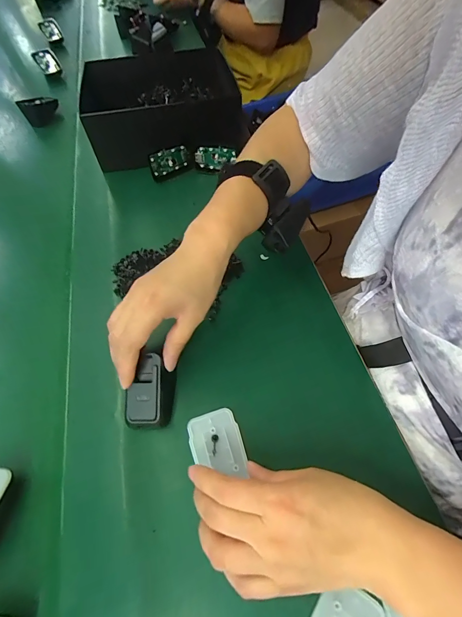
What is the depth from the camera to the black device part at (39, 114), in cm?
60.0
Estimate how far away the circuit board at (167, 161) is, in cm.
47.7
